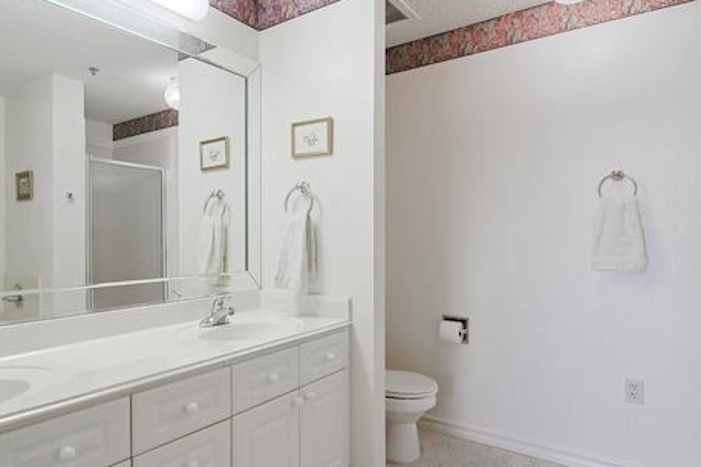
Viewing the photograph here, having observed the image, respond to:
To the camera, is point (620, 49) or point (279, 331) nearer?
point (279, 331)

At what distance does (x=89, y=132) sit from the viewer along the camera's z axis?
1.61m

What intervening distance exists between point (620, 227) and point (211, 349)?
1.98m

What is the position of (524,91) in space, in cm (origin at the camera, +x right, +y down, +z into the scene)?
(93, -78, 264)

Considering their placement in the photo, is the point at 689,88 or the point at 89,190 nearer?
the point at 89,190

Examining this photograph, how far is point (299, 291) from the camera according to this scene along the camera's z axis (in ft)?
6.84

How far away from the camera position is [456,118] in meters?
2.83

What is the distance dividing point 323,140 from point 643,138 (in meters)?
1.52

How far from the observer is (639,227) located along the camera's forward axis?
2320 mm

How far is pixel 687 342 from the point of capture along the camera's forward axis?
2.27 metres

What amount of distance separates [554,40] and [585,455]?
2140mm

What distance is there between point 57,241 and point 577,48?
259cm

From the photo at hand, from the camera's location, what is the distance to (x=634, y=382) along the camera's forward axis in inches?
93.8

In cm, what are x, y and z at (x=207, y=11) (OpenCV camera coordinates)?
(-63, -97, 193)

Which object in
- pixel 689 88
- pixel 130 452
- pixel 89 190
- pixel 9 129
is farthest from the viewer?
pixel 689 88

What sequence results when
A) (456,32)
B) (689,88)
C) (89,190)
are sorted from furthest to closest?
(456,32) > (689,88) > (89,190)

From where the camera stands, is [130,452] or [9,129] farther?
[9,129]

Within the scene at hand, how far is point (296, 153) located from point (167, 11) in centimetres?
82

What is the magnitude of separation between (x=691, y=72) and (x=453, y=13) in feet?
3.73

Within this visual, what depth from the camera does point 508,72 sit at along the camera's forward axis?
2677 mm

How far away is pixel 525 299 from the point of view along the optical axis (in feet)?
8.68

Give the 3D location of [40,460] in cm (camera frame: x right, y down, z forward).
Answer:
(-68, 50, 94)

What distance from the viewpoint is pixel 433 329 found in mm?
2889
